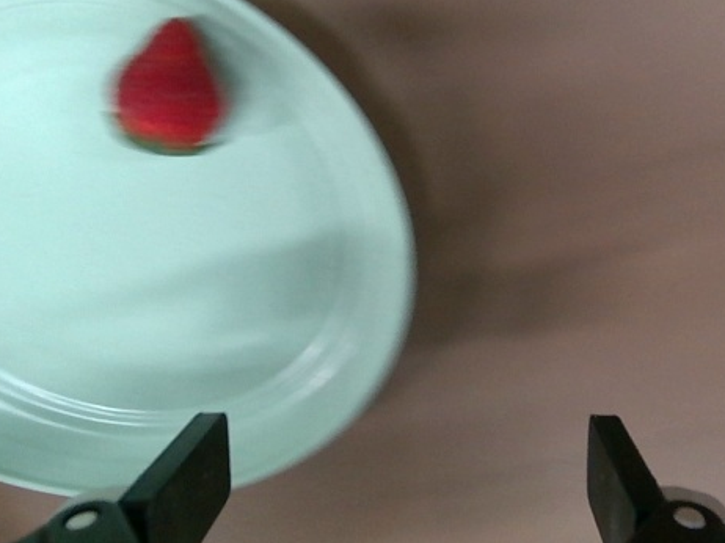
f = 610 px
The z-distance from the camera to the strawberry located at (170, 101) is 16.8 cm.
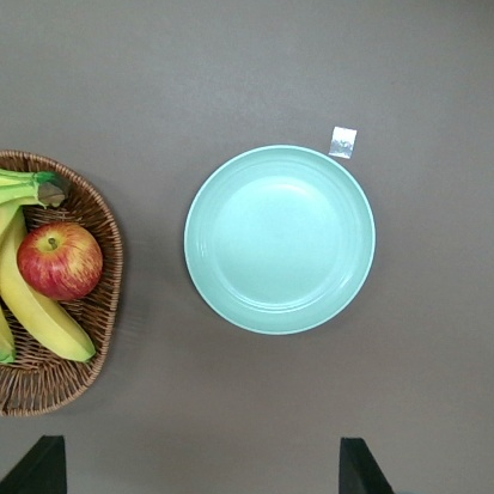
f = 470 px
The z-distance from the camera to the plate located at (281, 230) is 49.7 cm.
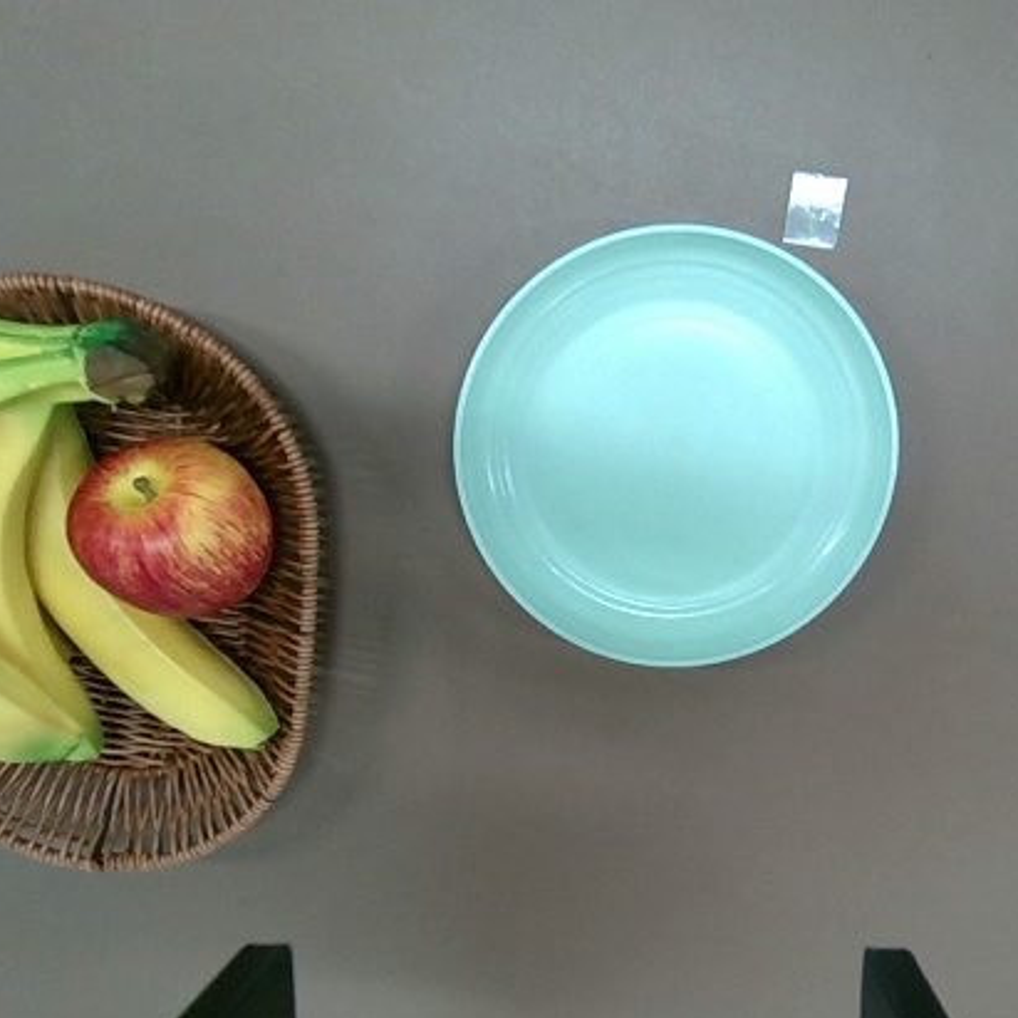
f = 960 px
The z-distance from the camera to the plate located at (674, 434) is 44.6 cm.
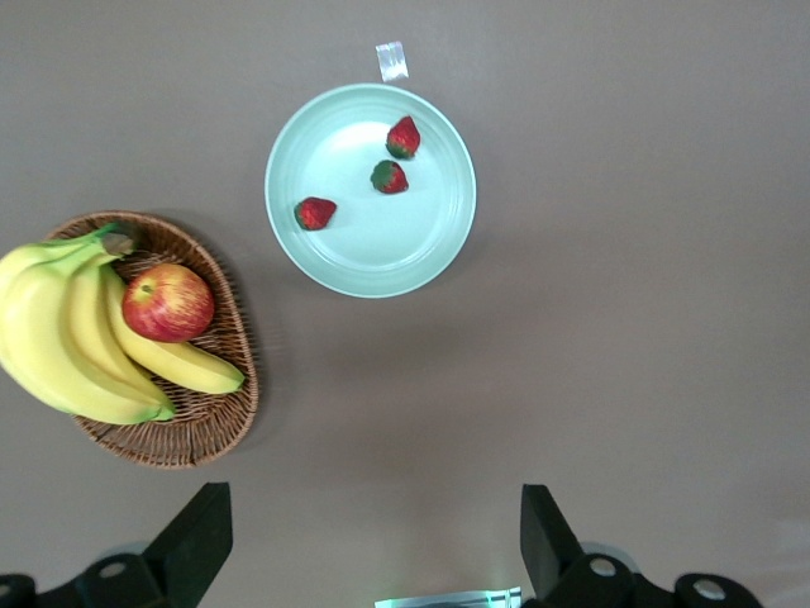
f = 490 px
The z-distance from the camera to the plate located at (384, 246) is 49.7 cm.
